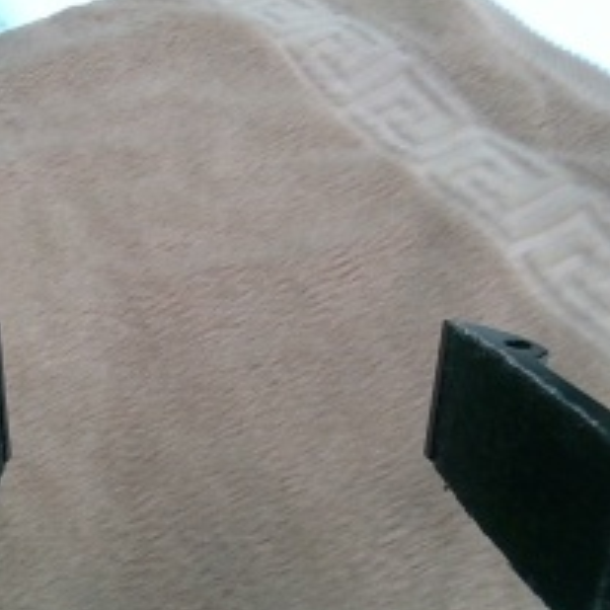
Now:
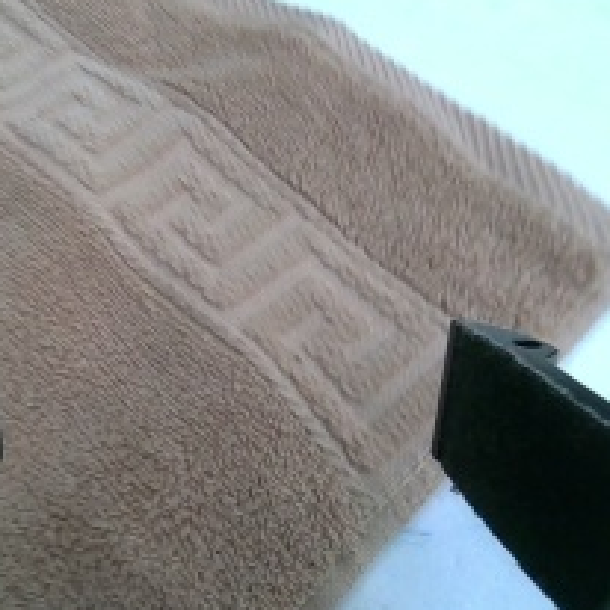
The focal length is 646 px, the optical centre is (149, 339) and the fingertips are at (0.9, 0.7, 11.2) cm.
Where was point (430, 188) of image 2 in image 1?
out of view
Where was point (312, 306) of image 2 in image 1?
out of view
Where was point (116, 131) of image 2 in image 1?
[525, 195]
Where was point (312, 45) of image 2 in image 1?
out of view
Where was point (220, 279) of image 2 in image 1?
out of view
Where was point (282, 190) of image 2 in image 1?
out of view
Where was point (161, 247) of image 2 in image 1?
[564, 292]
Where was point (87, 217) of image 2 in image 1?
[502, 258]
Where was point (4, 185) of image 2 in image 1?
[430, 221]
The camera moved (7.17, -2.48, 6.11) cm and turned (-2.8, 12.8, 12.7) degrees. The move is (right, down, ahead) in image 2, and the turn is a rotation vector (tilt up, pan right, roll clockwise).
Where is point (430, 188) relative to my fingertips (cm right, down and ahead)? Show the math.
Same point in image 1: out of view, so can't triangulate
Estimated depth ≈ 16.5 cm
Right of the camera = (x - centre x) · depth / focal length = (430 - 149) · 16.5 / 646 = 7.2 cm
Down from the camera = (y - centre y) · depth / focal length = (188 - 339) · 16.5 / 646 = -3.9 cm
Offset = (right, down, depth) - fingertips = (7.2, -3.9, 16.5) - (0.9, 0.7, 11.2) = (6.3, -4.6, 5.3) cm
Between the fingers? no
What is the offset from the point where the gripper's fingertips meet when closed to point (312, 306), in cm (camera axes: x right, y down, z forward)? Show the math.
Same point in image 1: out of view, so can't triangulate
Estimated depth ≈ 14.9 cm
Right of the camera = (x - centre x) · depth / focal length = (312 - 149) · 14.9 / 646 = 3.8 cm
Down from the camera = (y - centre y) · depth / focal length = (306 - 339) · 14.9 / 646 = -0.8 cm
Offset = (right, down, depth) - fingertips = (3.8, -0.8, 14.9) - (0.9, 0.7, 11.2) = (2.9, -1.5, 3.7) cm
Between the fingers? no
